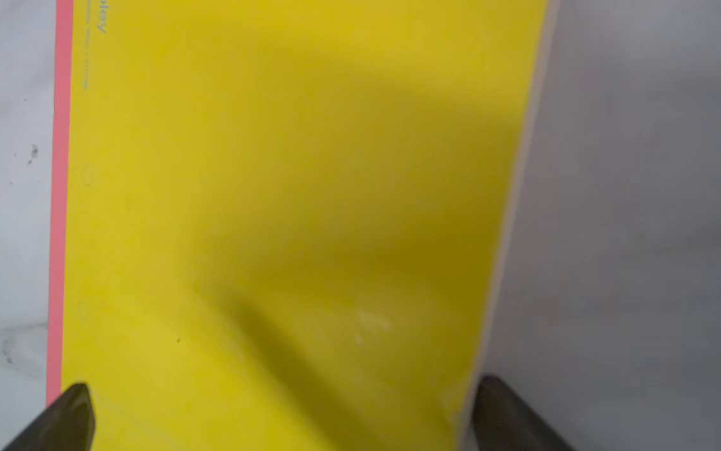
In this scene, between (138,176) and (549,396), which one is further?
(138,176)

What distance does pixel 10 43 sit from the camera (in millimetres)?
140

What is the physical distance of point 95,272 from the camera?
0.454 ft

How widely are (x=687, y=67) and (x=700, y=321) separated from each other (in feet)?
0.138

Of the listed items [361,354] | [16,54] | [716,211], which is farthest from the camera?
[16,54]

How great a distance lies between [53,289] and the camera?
0.494 ft

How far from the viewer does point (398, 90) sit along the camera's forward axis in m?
0.094

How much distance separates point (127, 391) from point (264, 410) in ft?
0.187

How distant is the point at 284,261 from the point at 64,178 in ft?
0.309

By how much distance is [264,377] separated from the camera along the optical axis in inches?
4.74

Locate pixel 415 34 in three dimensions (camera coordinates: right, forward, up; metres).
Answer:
(0.011, 0.090, 0.038)

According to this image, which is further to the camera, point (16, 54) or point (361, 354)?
point (16, 54)

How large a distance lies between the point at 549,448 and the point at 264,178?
0.077 meters

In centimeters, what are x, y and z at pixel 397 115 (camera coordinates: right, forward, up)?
(0.7, 9.5, 2.3)

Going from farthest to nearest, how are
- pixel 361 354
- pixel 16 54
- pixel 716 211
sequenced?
pixel 16 54 > pixel 361 354 > pixel 716 211

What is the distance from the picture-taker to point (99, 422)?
15.1 centimetres

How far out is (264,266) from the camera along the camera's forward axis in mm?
113

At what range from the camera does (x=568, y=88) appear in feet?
0.290

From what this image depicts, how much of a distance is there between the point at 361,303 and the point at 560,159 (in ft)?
0.168

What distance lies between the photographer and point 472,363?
103 millimetres

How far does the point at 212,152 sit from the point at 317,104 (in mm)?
34

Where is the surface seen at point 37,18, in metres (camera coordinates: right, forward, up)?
(-0.119, 0.133, 0.071)
